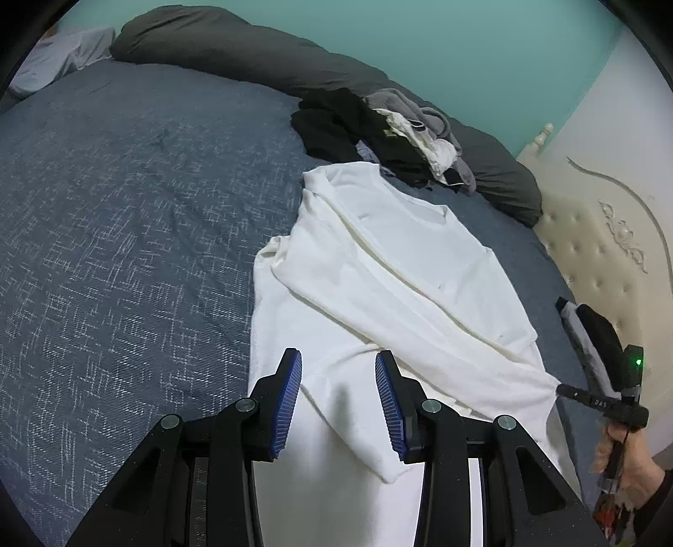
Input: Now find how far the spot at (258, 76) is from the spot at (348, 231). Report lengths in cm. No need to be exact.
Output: Roughly 59 centimetres in a straight line.
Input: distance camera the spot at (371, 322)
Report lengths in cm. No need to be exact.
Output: It's about 21 centimetres away.
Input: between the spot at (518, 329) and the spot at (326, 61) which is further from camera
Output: The spot at (326, 61) is deeper.
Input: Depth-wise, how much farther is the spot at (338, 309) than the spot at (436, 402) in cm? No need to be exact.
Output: by 13 centimetres
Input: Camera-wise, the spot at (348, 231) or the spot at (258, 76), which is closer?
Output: the spot at (348, 231)
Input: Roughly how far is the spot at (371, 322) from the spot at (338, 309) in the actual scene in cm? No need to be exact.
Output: It's about 3 centimetres.
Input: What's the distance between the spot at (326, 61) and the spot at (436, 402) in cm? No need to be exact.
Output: That's roughly 81 centimetres.
